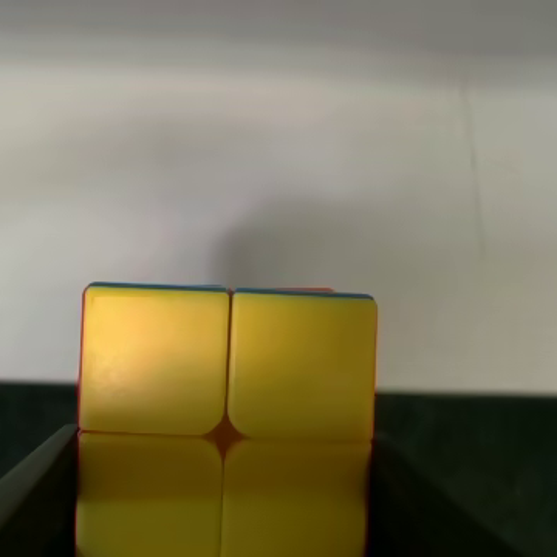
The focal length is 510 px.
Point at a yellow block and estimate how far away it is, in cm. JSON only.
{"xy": [304, 353], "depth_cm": 8.5}
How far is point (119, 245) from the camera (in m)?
0.21
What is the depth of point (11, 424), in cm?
27.7
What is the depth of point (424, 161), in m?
0.23
